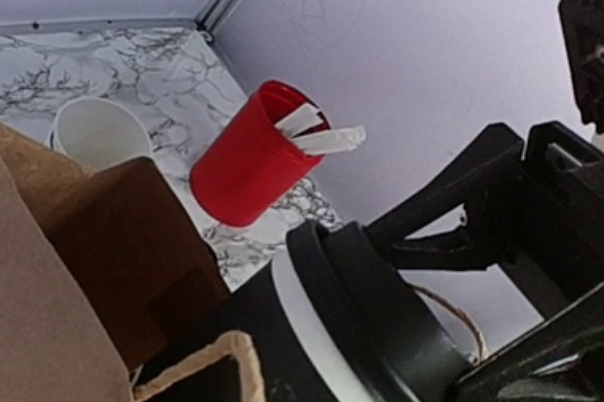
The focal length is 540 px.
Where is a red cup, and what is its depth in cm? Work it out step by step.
Position in the image: (254, 163)
Endpoints: (228, 126), (288, 187)
Apparent span = √((288 − 228)² + (187 − 126)²) = 86 px
Actual span ≈ 9.7 cm
Distance = focal length × actual span ÷ apparent span = 540 × 9.7 ÷ 86 = 60.9 cm
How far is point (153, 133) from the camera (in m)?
0.678
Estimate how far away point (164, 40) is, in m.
0.828
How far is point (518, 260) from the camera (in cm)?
20.9
